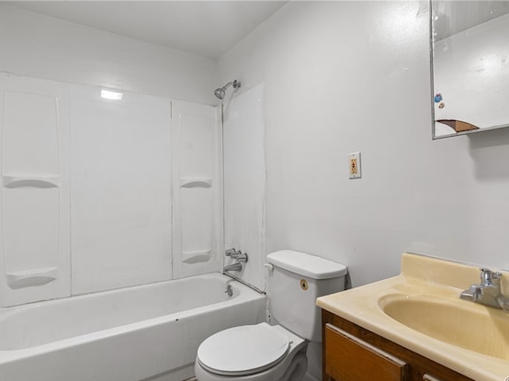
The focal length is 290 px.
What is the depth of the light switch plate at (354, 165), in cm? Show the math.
Edge pixels: (354, 152), (355, 179)
True span: about 13.3 cm
Span in pixels = sqrt((355 - 354)^2 + (179 - 152)^2) = 27 px
Depth = focal length * true span / span in pixels = 290 * 13.3 / 27 = 142.9 cm
